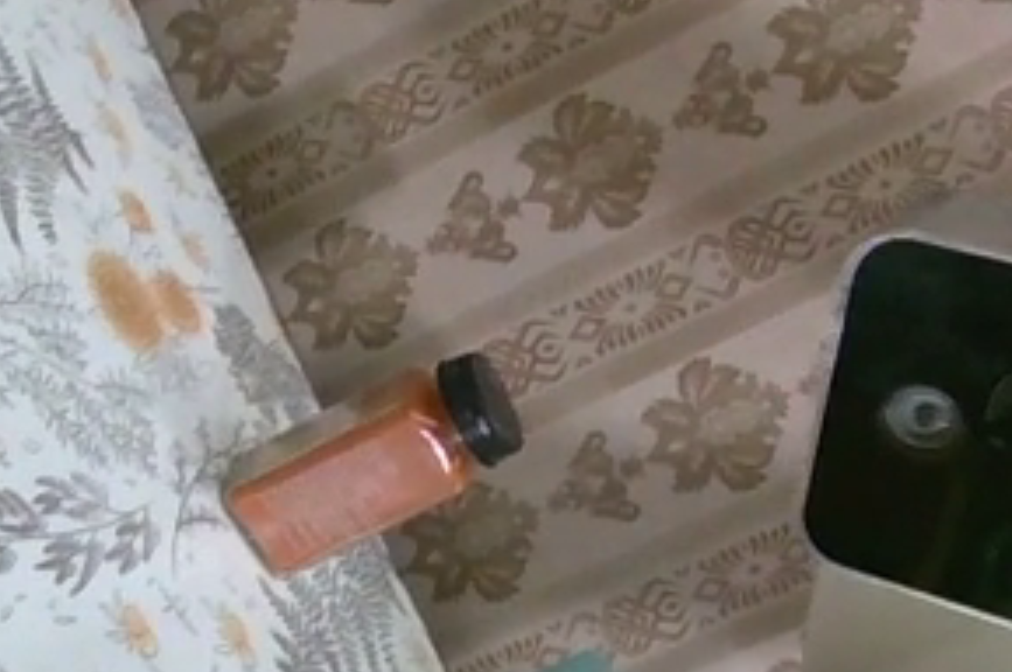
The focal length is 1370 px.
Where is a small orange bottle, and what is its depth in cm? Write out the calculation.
Pixel: (386, 456)
Endpoints: (244, 527), (507, 395)
Size in the image = √((507 − 244)² + (527 − 395)²) = 294 px
Physical size ≈ 10.9 cm
Depth = focal length × physical size ÷ size in the image = 1370 × 10.9 ÷ 294 = 50.8 cm
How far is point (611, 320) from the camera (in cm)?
66.9
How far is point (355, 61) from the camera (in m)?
0.679
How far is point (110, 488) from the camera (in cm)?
43.9
